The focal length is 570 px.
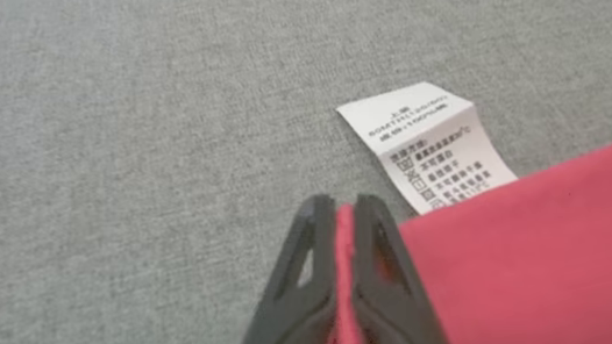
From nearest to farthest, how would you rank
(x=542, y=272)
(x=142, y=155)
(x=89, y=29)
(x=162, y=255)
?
1. (x=542, y=272)
2. (x=162, y=255)
3. (x=142, y=155)
4. (x=89, y=29)

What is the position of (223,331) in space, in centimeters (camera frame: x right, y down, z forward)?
(-1.7, 3.3, 12.0)

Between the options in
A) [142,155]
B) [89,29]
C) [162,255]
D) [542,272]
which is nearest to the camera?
[542,272]

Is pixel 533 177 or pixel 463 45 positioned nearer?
pixel 533 177

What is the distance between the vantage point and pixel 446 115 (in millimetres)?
141

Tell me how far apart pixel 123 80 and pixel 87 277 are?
0.068 m

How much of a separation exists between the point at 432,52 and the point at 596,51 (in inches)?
1.88

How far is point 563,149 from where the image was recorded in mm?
140

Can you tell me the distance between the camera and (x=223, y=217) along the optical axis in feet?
0.454

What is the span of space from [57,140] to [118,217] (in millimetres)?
37

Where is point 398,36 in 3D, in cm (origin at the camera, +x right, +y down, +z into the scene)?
(2.9, -4.2, 17.6)

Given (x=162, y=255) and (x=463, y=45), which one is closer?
(x=162, y=255)

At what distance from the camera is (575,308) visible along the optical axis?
0.108 meters

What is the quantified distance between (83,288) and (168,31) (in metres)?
0.095

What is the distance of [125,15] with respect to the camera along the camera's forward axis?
20.3cm

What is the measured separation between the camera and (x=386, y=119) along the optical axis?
0.148 meters

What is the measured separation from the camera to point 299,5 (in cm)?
19.5

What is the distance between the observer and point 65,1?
216 millimetres

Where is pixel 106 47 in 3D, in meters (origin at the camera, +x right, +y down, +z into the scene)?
(-0.065, -0.041, 0.190)

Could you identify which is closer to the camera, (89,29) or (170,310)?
(170,310)

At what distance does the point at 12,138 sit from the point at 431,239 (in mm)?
120

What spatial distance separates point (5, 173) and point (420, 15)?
13.1cm

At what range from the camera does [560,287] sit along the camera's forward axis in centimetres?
11.1
